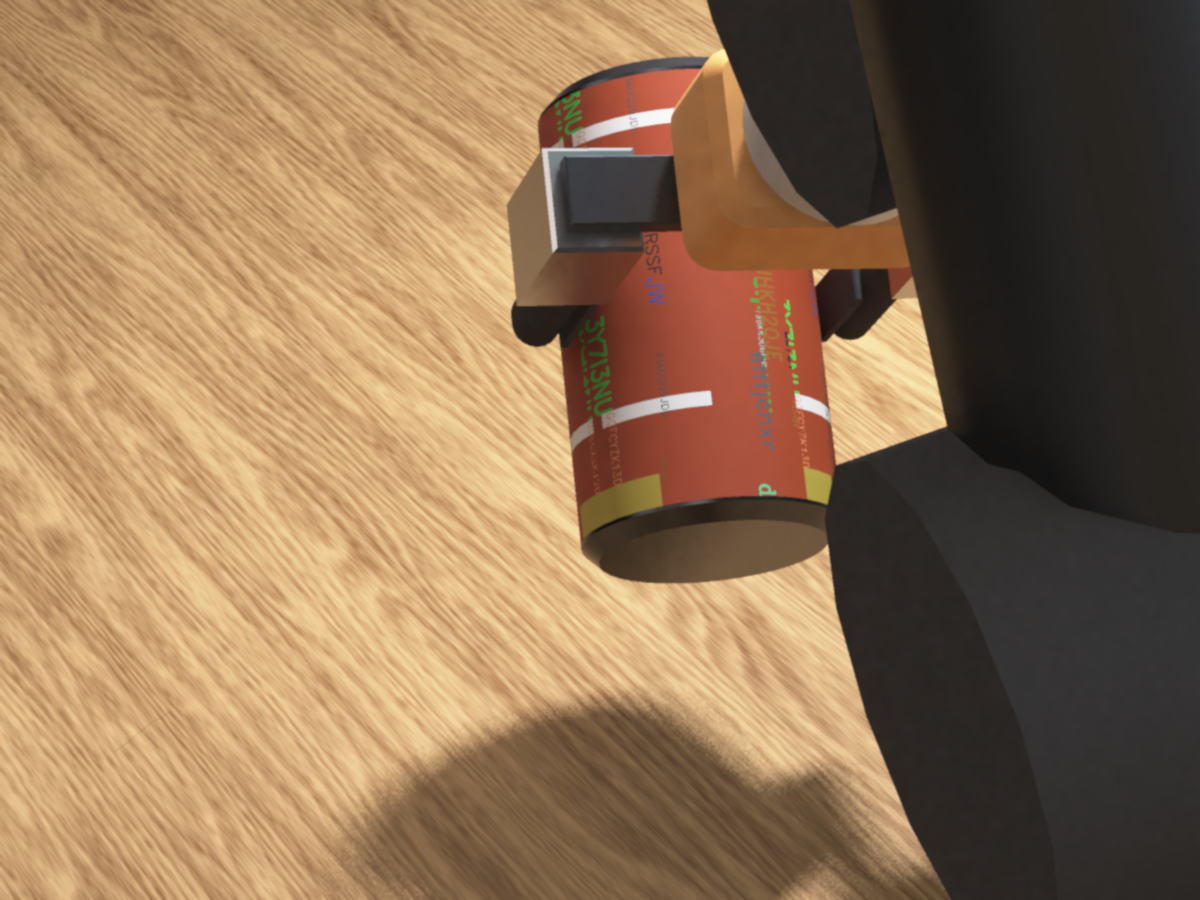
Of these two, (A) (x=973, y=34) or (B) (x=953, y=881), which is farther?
(B) (x=953, y=881)

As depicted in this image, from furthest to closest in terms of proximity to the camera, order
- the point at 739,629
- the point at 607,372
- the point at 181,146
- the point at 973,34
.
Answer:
the point at 181,146 > the point at 739,629 > the point at 607,372 > the point at 973,34

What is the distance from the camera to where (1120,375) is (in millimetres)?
767

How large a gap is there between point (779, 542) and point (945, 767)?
296 millimetres

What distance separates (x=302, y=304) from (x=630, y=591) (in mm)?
268

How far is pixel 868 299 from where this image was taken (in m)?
1.111

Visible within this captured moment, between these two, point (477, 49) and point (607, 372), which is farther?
point (477, 49)

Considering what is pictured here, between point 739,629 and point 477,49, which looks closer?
point 739,629

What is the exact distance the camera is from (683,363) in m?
1.096

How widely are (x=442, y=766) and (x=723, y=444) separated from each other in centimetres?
15.6

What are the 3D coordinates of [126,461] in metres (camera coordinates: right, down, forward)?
(-0.150, 0.004, 1.411)

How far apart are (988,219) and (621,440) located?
1.121 ft

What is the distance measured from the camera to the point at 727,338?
109.9cm

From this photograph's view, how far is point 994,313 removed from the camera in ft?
2.537

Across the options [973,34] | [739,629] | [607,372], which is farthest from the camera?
[739,629]

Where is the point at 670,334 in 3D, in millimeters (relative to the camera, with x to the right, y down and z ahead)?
(17, -29, 1099)

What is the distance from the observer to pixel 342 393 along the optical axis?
1423mm

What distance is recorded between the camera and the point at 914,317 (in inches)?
54.47

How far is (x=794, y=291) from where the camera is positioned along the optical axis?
1115 mm

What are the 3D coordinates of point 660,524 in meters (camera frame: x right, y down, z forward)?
(0.015, 0.018, 1.091)

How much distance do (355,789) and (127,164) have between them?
49.5cm

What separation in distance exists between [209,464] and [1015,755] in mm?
655

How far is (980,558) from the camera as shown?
775mm
